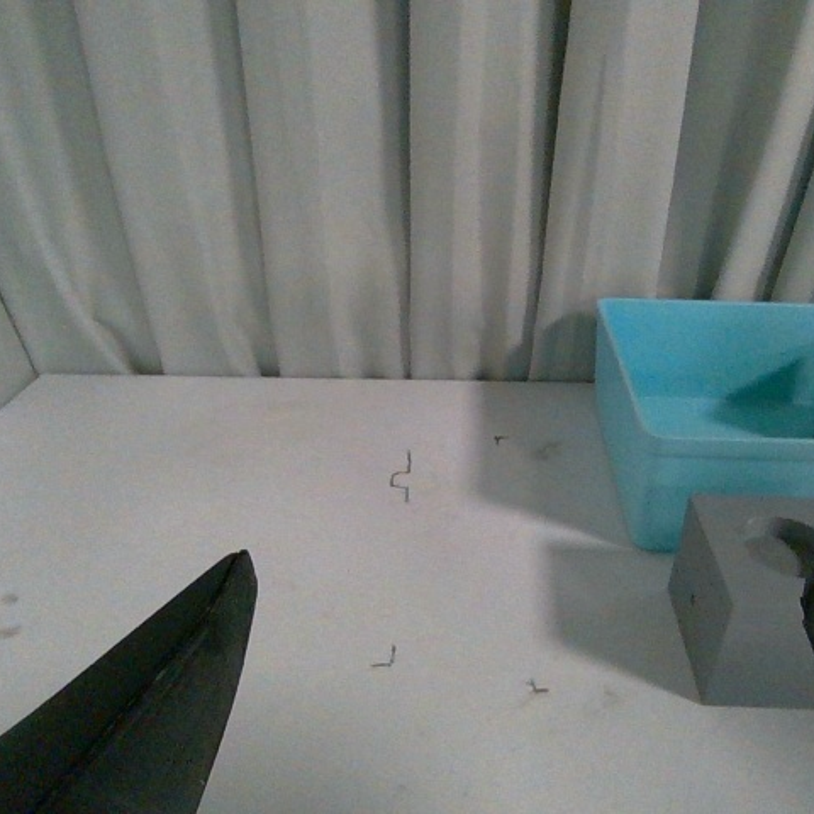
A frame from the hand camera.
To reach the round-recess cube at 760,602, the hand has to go right.
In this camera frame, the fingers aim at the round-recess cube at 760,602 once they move down.
